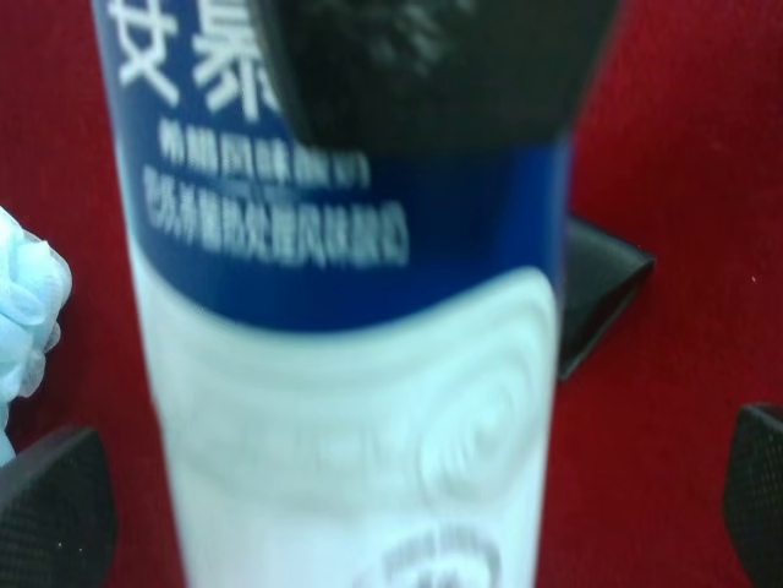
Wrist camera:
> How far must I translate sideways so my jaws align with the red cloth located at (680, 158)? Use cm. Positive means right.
+14.3
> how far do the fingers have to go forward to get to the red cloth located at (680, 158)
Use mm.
273
